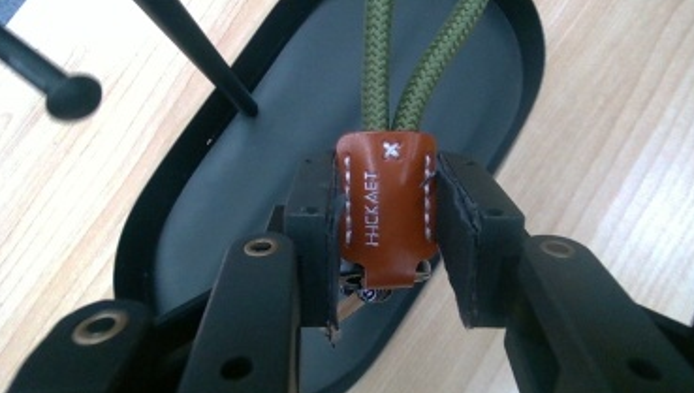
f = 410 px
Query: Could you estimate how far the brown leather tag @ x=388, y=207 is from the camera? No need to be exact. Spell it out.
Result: Ninety-two millimetres
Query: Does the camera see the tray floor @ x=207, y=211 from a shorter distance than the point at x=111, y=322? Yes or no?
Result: No
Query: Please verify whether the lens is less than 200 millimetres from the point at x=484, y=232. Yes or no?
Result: Yes
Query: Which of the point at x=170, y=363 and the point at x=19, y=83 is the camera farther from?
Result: The point at x=19, y=83
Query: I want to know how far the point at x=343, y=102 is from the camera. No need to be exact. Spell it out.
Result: Two hundred fifty-four millimetres
